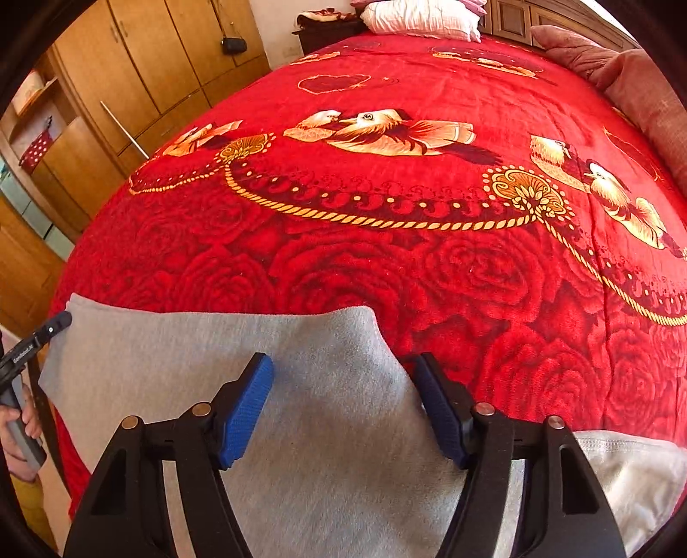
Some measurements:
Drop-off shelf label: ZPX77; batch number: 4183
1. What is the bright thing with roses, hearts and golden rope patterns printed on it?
It is a red blanket or bedspread covering the bed.
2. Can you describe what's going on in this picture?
A gripper with blue-padded jaws is held over a grey piece of clothing lying on a bed with a red patterned cover, with wooden cupboards in the background and a hand holding another device at the left edge.
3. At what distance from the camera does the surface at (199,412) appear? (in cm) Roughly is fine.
7 cm
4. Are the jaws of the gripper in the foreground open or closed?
Open
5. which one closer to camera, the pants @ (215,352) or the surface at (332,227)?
the pants @ (215,352)
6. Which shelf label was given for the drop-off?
ZPX77
